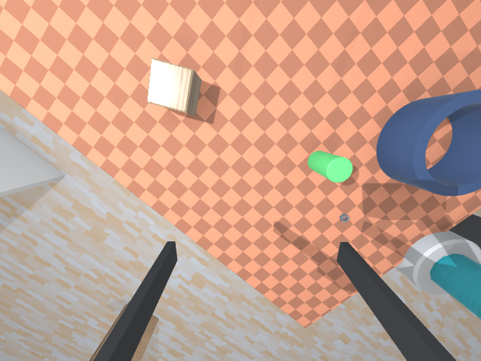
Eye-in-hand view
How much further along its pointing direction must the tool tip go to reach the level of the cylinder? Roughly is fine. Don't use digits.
eight centimetres

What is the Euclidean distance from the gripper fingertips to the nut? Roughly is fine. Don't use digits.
nineteen centimetres

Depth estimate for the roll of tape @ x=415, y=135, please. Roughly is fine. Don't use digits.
seventeen centimetres

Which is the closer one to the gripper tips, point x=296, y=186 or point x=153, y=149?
point x=296, y=186

